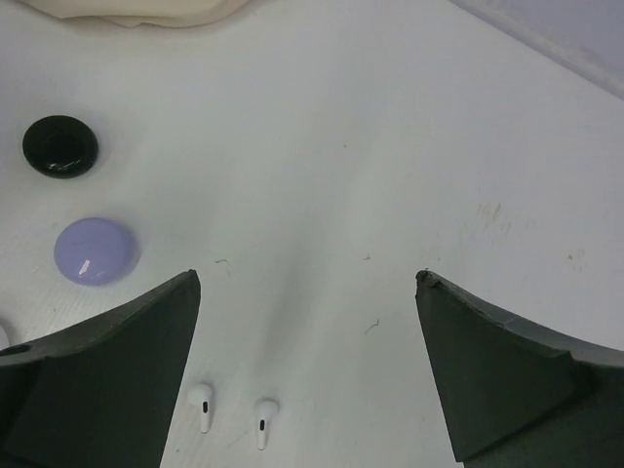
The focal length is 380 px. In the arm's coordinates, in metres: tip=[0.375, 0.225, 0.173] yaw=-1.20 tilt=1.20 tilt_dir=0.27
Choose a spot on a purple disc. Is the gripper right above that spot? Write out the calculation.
Purple disc: pixel (94, 249)
Spot straight below the gripper: (259, 316)
Gap right in the image ≈ -0.119 m
Gap up in the image ≈ 0.041 m
Image right, in the arm's axes = (cos(yaw), sin(yaw)) = (cos(-1.20), sin(-1.20)) = (0.362, -0.932)
Image up, in the arm's axes = (-sin(yaw), cos(yaw)) = (0.932, 0.362)
Move = gap right * image right + gap up * image up = -0.119 * (0.362, -0.932) + 0.041 * (0.932, 0.362) = (-0.005, 0.126) m
New position = tip + move = (0.375, 0.225) + (-0.005, 0.126) = (0.370, 0.351) m
Distance to move = sqrt((-0.005)^2 + 0.126^2) = 0.126 m
Lined up (within 0.02 m)? 0.126 >= 0.02, so no
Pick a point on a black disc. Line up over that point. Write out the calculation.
Black disc: pixel (59, 145)
Spot straight below the gripper: (259, 316)
Gap right in the image ≈ -0.154 m
Gap up in the image ≈ 0.118 m
Image right, in the arm's axes = (cos(yaw), sin(yaw)) = (cos(-1.20), sin(-1.20)) = (0.362, -0.932)
Image up, in the arm's axes = (-sin(yaw), cos(yaw)) = (0.932, 0.362)
Move = gap right * image right + gap up * image up = -0.154 * (0.362, -0.932) + 0.118 * (0.932, 0.362) = (0.054, 0.186) m
New position = tip + move = (0.375, 0.225) + (0.054, 0.186) = (0.429, 0.411) m
Distance to move = sqrt(0.054^2 + 0.186^2) = 0.194 m
Already lined up (within 0.02 m)? 0.194 >= 0.02, so no
